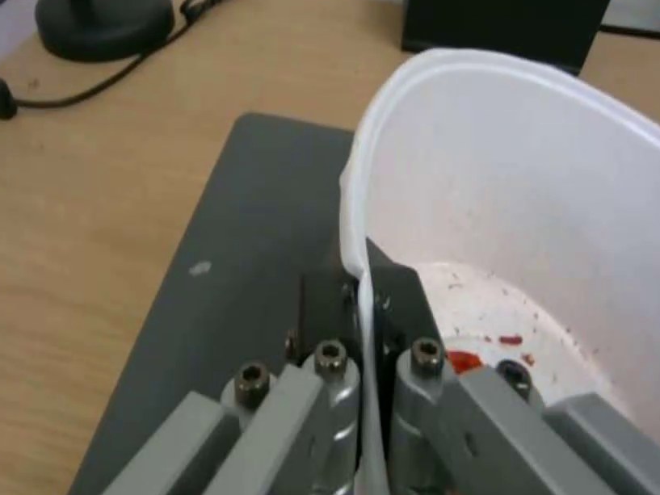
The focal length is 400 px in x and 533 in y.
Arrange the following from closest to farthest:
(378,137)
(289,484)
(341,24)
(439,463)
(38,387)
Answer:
(289,484)
(439,463)
(378,137)
(38,387)
(341,24)

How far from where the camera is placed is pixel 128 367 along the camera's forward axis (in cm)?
22.2

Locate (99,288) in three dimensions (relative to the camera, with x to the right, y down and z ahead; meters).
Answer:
(-0.153, 0.020, 0.253)

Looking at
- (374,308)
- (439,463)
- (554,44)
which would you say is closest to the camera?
(439,463)

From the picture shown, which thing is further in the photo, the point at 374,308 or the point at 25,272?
the point at 25,272

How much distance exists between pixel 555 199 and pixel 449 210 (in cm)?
5.8

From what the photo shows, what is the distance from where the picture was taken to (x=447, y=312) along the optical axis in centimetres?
23.3

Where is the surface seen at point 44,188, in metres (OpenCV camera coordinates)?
(-0.227, -0.035, 0.301)

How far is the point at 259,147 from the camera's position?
13.67 inches

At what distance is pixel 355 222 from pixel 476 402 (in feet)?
0.212

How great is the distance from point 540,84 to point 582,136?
0.106 feet

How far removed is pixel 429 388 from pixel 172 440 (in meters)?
0.056

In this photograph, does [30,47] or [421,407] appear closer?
[421,407]

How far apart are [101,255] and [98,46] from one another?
229 millimetres

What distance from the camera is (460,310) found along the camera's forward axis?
0.234 meters

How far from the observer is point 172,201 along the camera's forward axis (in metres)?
0.303

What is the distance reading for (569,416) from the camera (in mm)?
78

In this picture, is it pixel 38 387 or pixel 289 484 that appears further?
pixel 38 387

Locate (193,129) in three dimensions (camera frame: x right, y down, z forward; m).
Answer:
(-0.126, -0.082, 0.357)

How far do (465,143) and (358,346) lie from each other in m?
0.140

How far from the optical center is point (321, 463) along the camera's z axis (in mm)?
87

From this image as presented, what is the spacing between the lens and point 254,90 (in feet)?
1.325

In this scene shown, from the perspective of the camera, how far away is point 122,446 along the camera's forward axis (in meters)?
0.198
